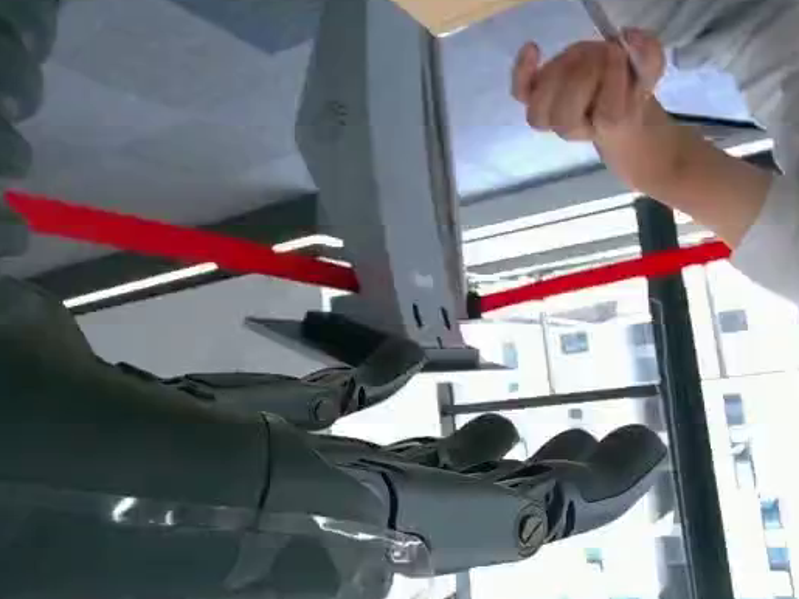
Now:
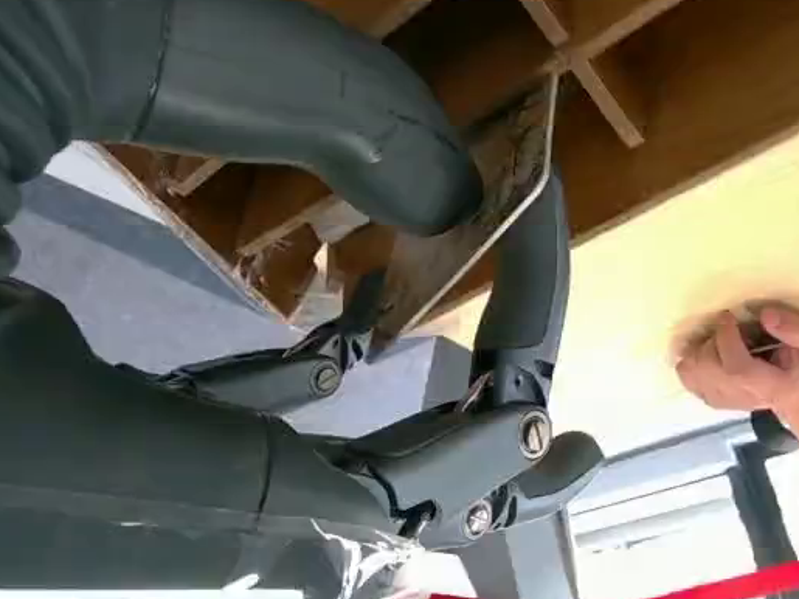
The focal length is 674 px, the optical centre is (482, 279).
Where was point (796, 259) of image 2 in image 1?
out of view
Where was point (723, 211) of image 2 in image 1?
out of view
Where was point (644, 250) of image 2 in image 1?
out of view
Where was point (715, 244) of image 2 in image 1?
out of view
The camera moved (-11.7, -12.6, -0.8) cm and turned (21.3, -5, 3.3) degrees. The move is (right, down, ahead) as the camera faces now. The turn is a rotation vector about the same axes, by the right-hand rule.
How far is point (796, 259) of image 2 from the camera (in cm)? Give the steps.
Same point in image 1: out of view, so can't triangulate
Estimated depth: about 46.2 cm
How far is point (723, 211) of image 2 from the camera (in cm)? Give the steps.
Same point in image 1: out of view, so can't triangulate
Estimated depth: about 39.9 cm
